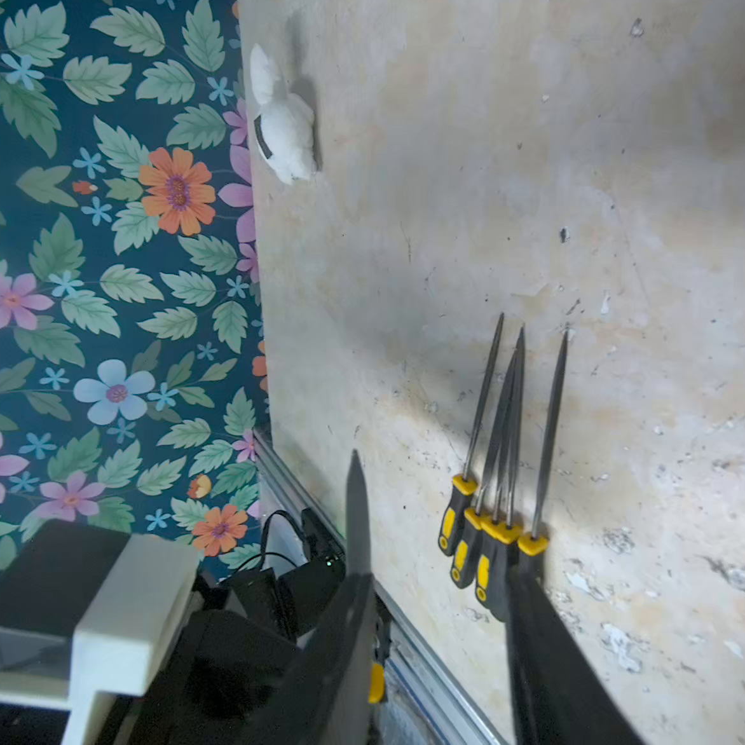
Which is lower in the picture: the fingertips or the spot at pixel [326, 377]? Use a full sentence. In the picture, the fingertips appear lower than the spot at pixel [326, 377].
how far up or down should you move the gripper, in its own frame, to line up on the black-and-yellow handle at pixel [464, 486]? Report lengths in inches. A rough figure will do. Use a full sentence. The TCP, moving up or down in the gripper's frame to center on the black-and-yellow handle at pixel [464, 486], needs to go 5 in down.
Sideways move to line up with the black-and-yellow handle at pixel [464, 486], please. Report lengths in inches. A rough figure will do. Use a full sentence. The arm's lateral step to align the jaws with the black-and-yellow handle at pixel [464, 486] is 1 in right.
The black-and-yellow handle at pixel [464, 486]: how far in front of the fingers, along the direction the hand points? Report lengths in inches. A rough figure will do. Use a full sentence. The forward offset of the black-and-yellow handle at pixel [464, 486] from the gripper's fingertips along the tool axis is 6 in.
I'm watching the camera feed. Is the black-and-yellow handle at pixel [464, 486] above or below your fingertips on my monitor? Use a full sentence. The black-and-yellow handle at pixel [464, 486] appears above the fingertips in the picture.
